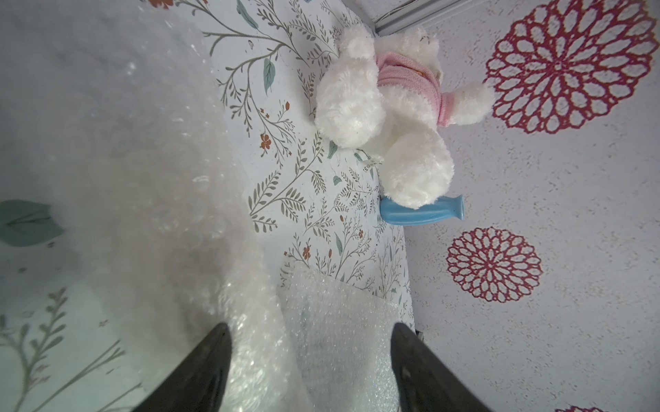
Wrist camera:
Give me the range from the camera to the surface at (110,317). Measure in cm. 10.9
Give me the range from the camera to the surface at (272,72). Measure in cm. 20.9
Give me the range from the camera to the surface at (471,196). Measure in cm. 52.1
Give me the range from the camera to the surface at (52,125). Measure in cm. 9.4
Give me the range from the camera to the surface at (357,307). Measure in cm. 31.2
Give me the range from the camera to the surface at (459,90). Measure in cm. 32.3
